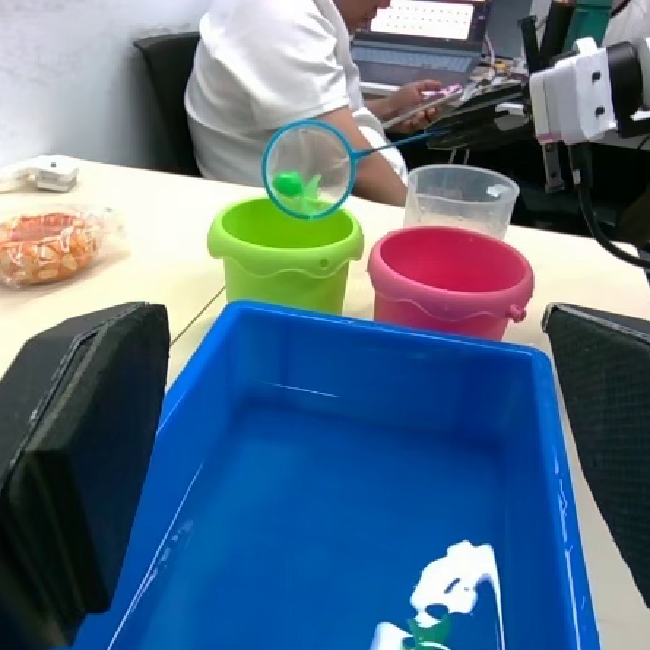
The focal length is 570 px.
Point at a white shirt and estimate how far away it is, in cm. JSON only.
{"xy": [275, 66], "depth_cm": 83.0}
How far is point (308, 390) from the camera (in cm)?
34.4
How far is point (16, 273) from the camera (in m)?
0.476
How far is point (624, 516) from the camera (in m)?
0.075
